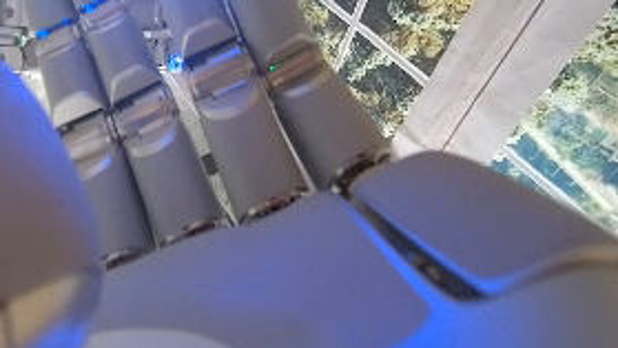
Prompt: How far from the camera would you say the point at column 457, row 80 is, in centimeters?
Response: 58.0 cm

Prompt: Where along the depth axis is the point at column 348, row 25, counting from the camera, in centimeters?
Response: 65.2 cm

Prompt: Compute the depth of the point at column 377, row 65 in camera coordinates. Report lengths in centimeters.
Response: 64.5 cm

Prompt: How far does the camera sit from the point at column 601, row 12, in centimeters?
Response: 47.2 cm

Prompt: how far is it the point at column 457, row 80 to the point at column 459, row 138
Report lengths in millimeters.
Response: 60 mm

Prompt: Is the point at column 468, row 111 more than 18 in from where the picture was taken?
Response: Yes

